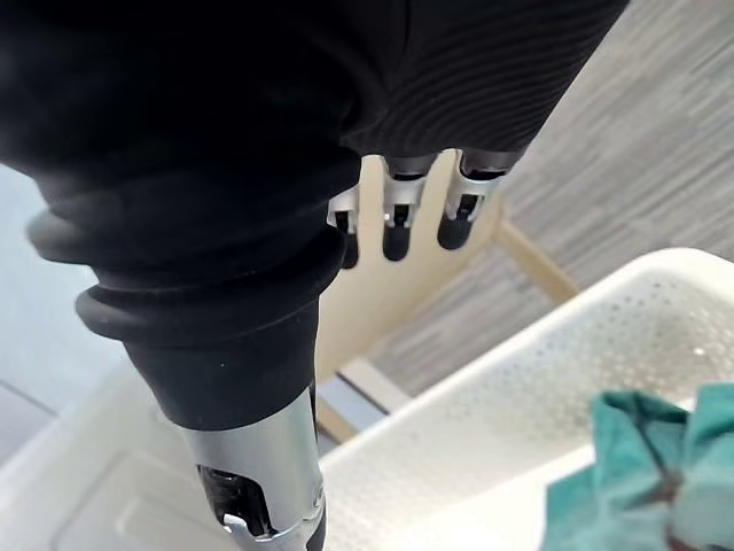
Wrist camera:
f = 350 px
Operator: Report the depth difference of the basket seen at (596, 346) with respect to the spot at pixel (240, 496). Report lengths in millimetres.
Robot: The basket seen at (596, 346) is farther by 195 mm.
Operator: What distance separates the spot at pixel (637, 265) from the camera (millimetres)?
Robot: That's 242 mm.
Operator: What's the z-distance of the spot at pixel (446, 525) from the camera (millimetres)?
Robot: Depth: 353 mm.
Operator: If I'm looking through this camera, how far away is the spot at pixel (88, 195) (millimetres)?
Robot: Roughly 48 mm from the viewpoint.
